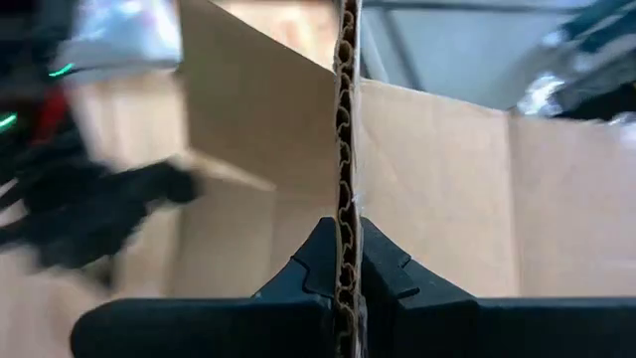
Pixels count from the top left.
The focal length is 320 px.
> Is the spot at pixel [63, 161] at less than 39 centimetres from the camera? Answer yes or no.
yes
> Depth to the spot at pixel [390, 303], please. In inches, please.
2.4 inches
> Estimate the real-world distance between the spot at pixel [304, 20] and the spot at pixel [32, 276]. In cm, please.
61.2 centimetres
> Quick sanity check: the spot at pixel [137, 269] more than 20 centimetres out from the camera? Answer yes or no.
yes
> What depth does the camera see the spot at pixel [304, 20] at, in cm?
66.1 centimetres
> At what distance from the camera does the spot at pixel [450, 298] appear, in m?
0.057 metres
